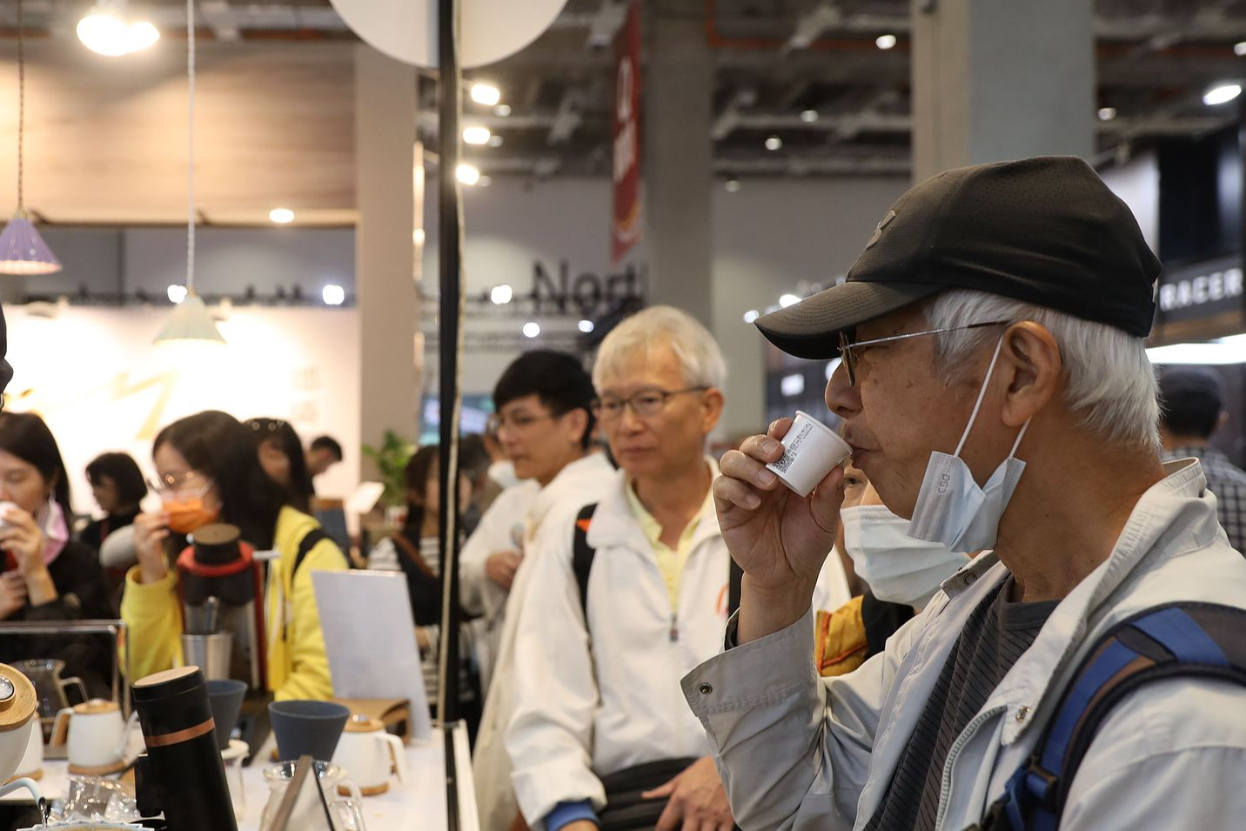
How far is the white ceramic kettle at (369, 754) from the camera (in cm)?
229.5
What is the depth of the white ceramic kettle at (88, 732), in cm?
237.1
